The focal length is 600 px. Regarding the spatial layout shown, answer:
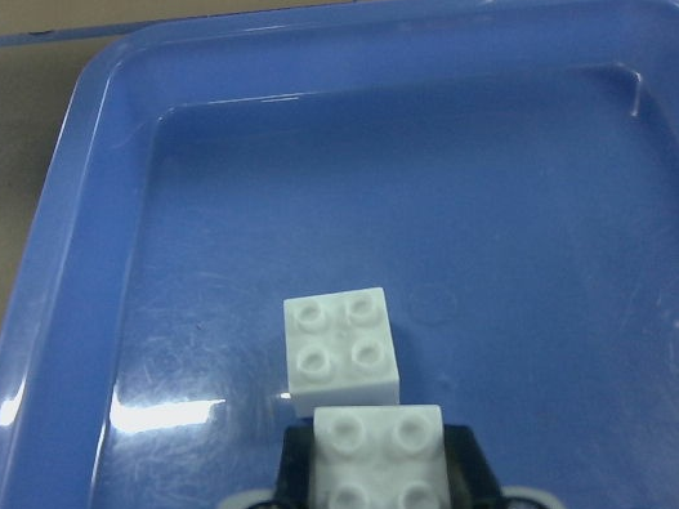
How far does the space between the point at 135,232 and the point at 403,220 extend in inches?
4.14

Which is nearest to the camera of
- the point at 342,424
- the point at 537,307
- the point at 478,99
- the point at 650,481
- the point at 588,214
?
the point at 342,424

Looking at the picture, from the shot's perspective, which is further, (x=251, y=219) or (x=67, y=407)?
(x=251, y=219)

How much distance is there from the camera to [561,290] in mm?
207

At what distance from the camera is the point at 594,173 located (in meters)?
0.23

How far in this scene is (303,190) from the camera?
242mm

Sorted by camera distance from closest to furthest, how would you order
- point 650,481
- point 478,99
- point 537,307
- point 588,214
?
point 650,481
point 537,307
point 588,214
point 478,99

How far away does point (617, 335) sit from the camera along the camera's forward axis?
19.6 centimetres

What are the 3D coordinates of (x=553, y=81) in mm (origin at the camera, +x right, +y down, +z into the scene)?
(95, -77, 267)

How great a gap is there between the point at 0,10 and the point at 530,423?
0.36m

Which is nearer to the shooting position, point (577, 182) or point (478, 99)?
point (577, 182)

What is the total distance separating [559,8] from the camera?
0.25 m

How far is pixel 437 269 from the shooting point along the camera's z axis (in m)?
0.22

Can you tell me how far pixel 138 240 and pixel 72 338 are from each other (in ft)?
0.18

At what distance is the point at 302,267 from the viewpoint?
221 mm

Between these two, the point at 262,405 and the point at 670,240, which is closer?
the point at 262,405

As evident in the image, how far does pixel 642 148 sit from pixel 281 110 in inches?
6.00

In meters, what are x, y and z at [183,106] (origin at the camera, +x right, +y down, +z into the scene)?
(-0.071, -0.068, 0.273)

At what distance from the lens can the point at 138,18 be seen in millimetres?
326

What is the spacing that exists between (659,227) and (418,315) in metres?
0.10

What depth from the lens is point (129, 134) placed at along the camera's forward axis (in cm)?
24.9

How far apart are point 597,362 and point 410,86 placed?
0.477 ft

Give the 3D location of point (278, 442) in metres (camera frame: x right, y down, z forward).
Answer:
(-0.019, 0.058, 0.184)
